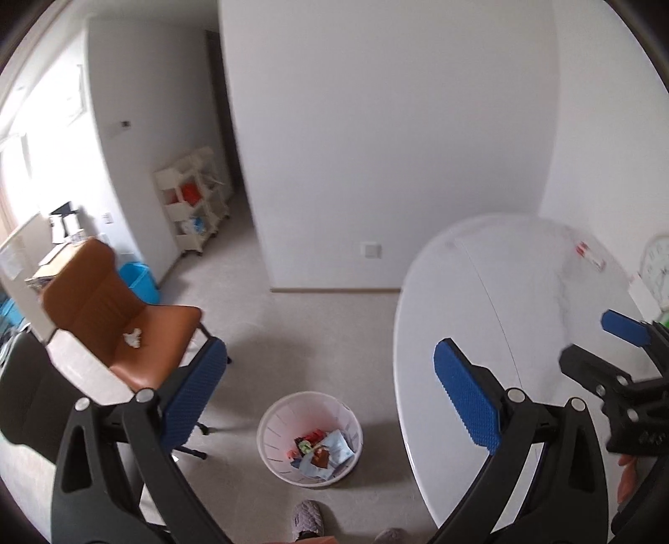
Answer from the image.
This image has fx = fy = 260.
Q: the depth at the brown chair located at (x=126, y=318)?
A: About 91.2 cm from the camera.
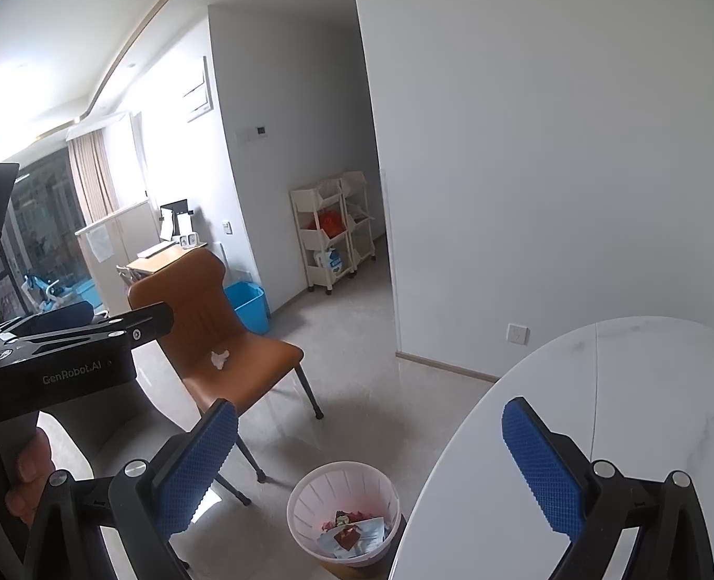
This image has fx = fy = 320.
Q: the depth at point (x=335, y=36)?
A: About 230.0 cm from the camera.
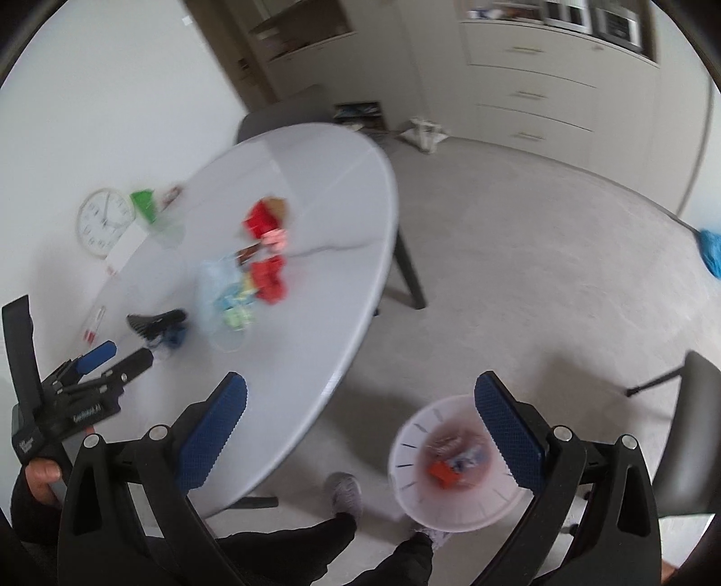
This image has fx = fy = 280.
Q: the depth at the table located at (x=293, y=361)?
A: About 31.9 cm from the camera.
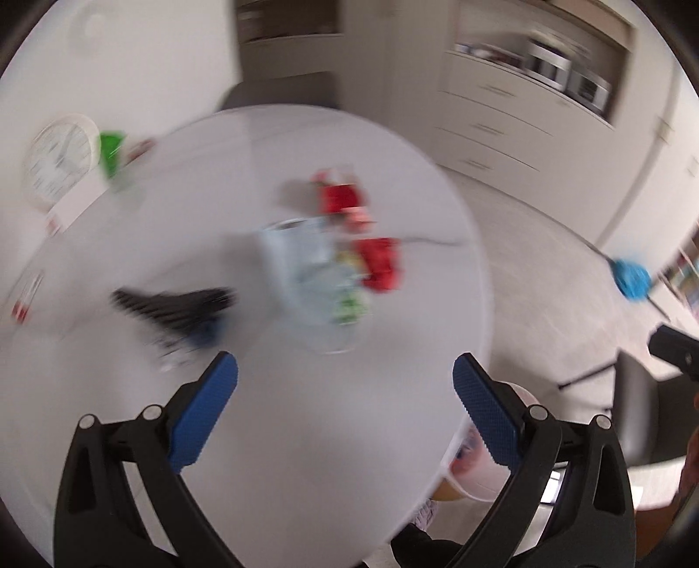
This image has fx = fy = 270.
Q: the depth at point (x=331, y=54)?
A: About 151.3 cm from the camera.
